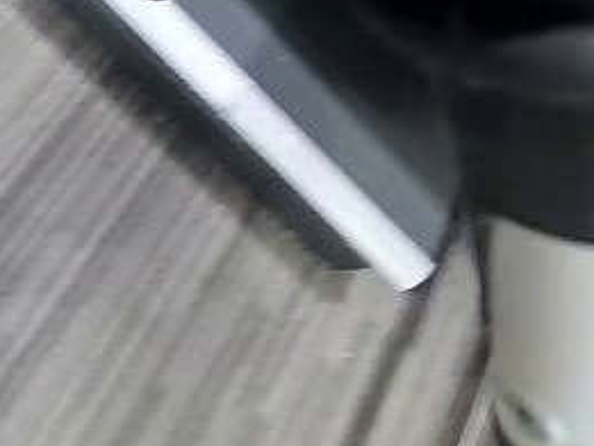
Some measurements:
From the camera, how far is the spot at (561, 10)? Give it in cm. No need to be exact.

approx. 6 cm

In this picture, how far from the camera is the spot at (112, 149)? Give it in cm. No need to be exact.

approx. 64 cm

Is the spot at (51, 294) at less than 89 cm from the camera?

yes

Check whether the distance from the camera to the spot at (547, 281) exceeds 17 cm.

no

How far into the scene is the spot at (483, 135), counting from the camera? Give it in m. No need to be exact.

approx. 0.07 m

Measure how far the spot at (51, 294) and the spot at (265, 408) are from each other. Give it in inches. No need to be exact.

approx. 10 in

